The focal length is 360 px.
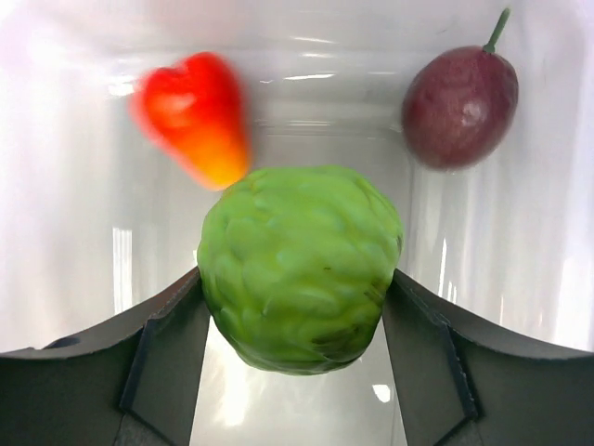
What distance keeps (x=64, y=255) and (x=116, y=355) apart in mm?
253

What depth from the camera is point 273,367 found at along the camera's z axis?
0.378 ft

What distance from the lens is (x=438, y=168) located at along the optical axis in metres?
0.201

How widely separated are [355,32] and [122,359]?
9.18 inches

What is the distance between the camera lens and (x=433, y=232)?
243 mm

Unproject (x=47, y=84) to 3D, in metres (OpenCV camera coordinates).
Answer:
(-0.183, -0.103, 0.259)

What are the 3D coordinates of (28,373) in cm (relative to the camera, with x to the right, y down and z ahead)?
(-3.6, 1.9, 4.7)

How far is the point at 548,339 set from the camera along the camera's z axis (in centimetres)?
24.3

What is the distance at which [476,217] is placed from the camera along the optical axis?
9.40 inches

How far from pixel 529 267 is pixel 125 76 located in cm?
30.4

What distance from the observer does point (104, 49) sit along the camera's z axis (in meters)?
0.245

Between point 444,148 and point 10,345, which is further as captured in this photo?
point 10,345

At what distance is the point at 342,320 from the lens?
10.7 centimetres

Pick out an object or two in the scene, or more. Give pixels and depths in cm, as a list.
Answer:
- bumpy green fruit [299, 265]: 10.3 cm
- red-yellow fruit [195, 117]: 19.7 cm
- dark purple fruit [459, 107]: 17.9 cm

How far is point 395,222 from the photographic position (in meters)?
0.124

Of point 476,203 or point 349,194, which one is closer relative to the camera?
point 349,194

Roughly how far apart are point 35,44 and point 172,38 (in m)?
0.108

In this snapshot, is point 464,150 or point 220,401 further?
point 220,401
